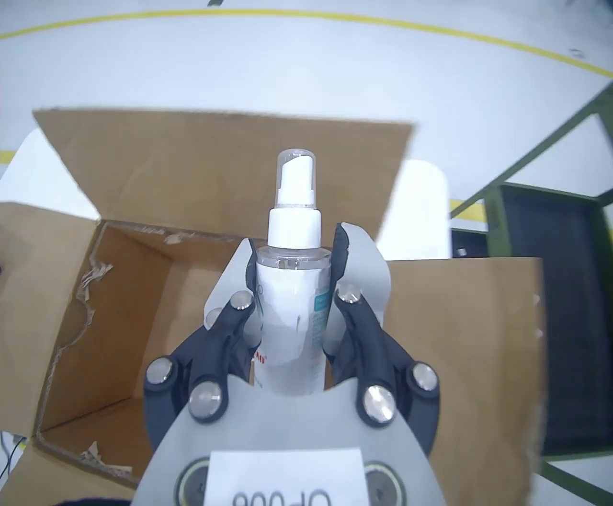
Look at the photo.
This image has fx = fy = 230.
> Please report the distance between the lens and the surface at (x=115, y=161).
194 mm
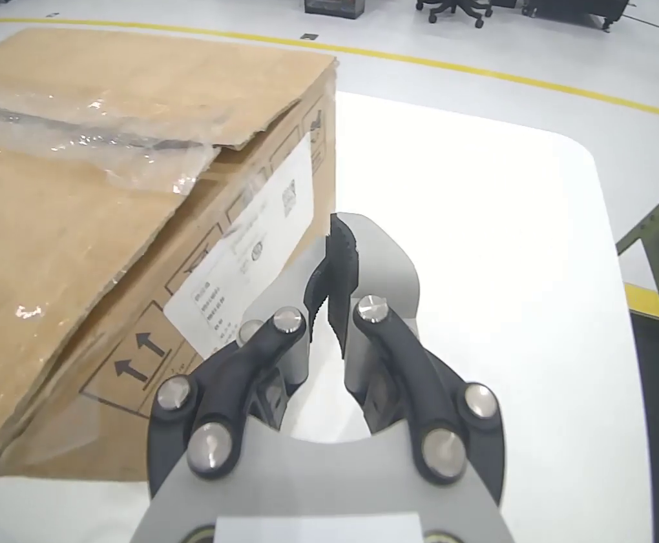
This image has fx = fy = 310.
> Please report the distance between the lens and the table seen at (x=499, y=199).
338 mm
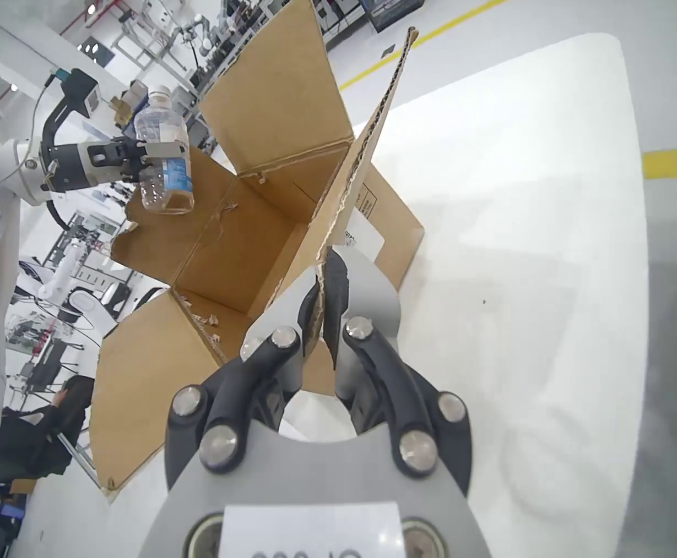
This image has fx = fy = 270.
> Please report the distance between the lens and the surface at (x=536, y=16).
1197 mm
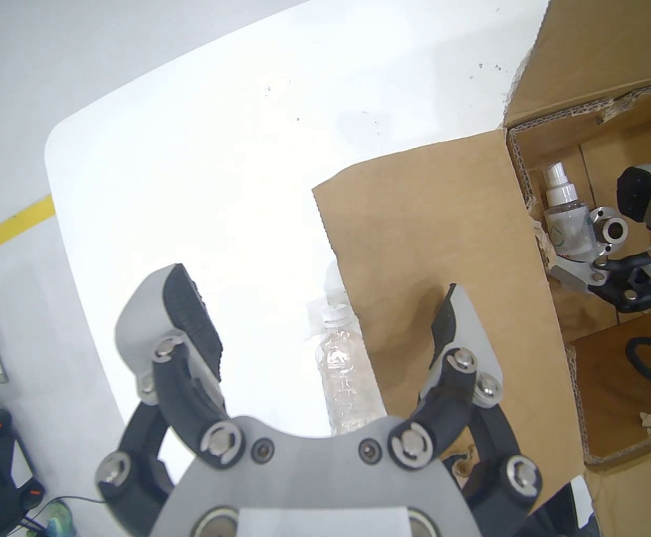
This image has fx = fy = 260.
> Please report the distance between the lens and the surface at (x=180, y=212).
334 mm
